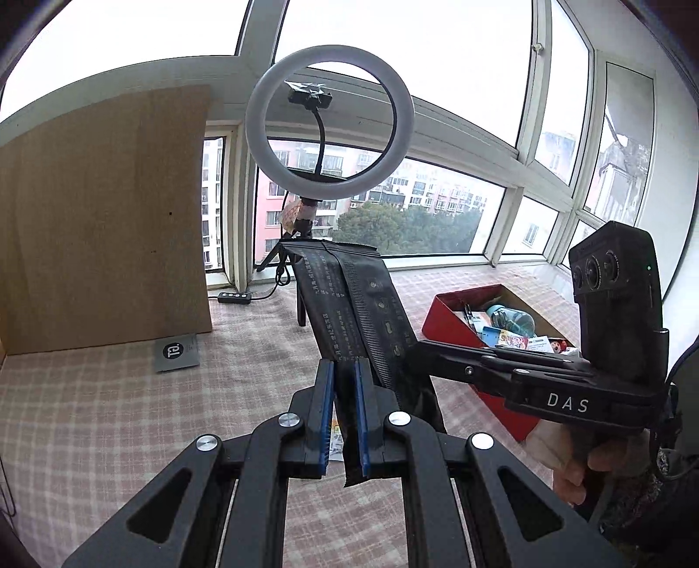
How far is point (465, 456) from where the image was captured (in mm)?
62

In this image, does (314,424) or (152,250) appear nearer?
(314,424)

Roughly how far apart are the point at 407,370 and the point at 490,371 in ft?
0.167

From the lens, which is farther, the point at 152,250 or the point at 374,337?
the point at 152,250

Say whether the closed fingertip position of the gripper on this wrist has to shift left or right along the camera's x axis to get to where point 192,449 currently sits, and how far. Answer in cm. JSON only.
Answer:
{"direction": "left", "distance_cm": 4.4}

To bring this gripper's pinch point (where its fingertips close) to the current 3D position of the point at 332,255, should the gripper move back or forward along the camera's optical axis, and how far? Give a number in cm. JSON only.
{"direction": "forward", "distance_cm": 2.9}

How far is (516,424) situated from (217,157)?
2.280 feet

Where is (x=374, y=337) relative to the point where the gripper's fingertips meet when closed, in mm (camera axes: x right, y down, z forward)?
(16, -12, 13)

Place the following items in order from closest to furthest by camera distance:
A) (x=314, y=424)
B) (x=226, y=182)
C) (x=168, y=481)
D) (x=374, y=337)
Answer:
(x=168, y=481)
(x=314, y=424)
(x=374, y=337)
(x=226, y=182)

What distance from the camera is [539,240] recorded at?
1168mm

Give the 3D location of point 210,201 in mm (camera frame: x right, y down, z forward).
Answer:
(-272, -191, 469)

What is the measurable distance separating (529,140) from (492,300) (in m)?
0.652

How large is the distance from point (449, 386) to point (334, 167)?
49.6 centimetres

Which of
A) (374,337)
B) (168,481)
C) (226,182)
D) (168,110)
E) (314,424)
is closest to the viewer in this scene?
(168,481)

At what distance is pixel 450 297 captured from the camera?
0.504 m

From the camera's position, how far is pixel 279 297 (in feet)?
1.779

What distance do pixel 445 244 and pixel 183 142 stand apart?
792mm

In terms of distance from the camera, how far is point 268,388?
1.172 ft

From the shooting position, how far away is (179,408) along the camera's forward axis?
29.1 cm

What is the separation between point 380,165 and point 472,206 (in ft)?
1.804

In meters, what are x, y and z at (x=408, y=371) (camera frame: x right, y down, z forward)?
(0.037, 0.044, 0.152)

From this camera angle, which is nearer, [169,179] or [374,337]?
[374,337]

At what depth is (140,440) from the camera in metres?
0.231

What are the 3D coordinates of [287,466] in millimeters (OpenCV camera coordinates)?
(-17, 48, 64)

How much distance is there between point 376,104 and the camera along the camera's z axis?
0.412m

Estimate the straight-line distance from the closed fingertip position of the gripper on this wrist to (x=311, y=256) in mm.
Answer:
64

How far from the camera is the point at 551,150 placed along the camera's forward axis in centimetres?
79.0
